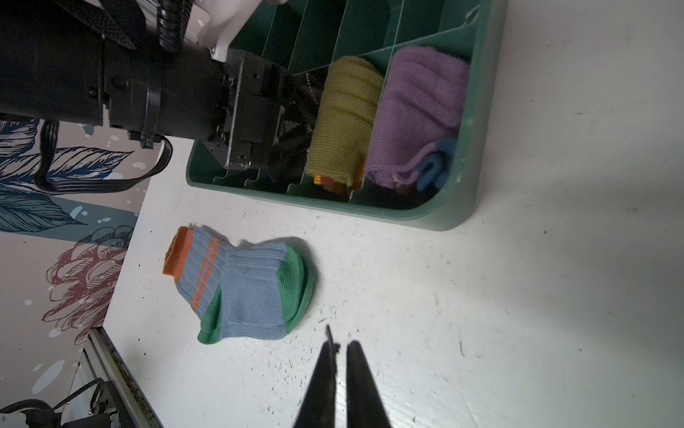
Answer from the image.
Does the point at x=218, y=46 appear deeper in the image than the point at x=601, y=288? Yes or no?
Yes
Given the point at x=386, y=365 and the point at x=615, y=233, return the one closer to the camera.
The point at x=615, y=233
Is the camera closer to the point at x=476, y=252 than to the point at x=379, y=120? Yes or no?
No
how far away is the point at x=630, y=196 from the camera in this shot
Approx. 5.8 inches
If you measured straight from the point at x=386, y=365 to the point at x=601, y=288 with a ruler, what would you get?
Approx. 5.6 inches
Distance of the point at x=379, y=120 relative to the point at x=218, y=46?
Approx. 4.8 inches
